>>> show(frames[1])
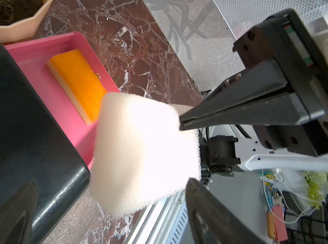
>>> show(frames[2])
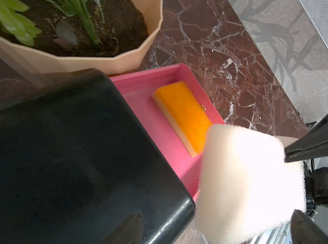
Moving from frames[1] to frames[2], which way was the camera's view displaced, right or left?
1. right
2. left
2
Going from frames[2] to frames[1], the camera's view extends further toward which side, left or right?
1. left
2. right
2
